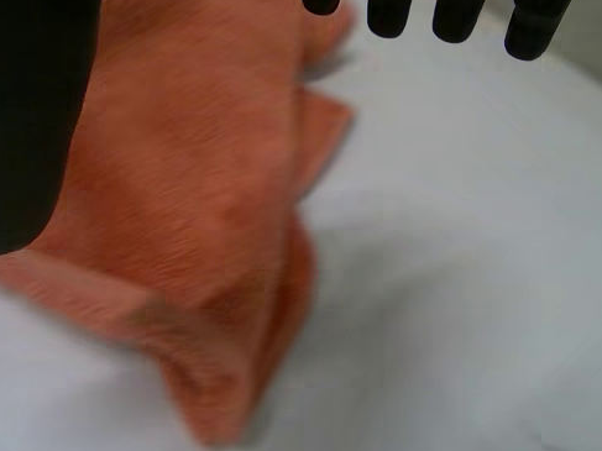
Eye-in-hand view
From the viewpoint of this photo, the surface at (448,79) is 44.5 centimeters away.
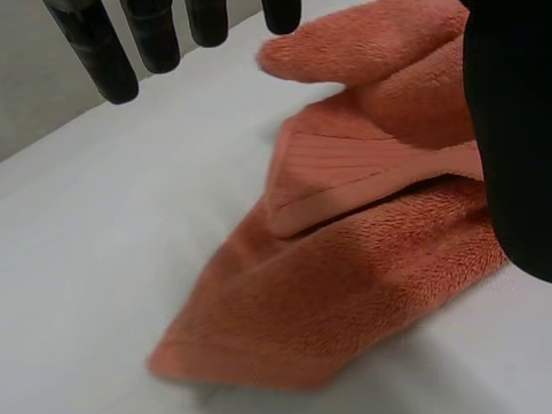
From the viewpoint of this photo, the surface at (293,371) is 23.9 centimeters away.
